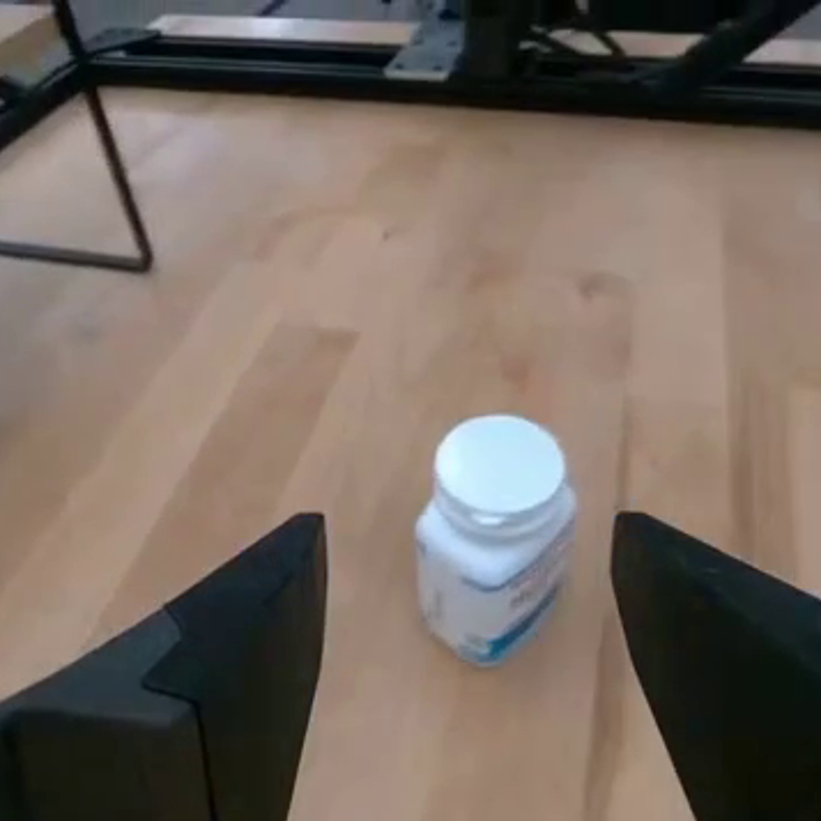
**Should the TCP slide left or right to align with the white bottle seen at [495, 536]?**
Right

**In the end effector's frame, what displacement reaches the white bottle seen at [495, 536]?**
Right: 0.018 metres, down: 0.051 metres, forward: 0.097 metres

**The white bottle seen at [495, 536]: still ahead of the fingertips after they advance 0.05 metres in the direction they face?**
Yep

